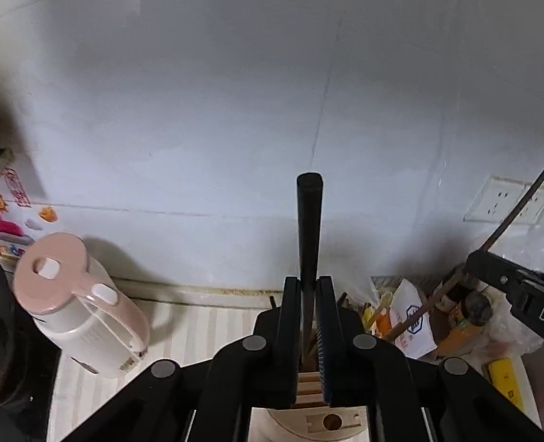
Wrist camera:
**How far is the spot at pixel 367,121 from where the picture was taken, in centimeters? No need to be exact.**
28cm

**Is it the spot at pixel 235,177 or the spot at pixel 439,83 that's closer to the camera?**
the spot at pixel 439,83

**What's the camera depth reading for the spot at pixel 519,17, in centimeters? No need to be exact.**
17cm

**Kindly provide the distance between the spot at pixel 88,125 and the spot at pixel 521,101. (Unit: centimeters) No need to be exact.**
51cm

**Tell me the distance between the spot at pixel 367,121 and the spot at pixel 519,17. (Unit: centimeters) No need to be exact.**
22cm

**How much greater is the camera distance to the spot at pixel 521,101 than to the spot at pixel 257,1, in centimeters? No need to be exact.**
4cm

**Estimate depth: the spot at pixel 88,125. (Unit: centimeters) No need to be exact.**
27cm

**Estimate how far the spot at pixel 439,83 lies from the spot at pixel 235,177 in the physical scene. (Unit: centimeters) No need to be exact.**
25cm

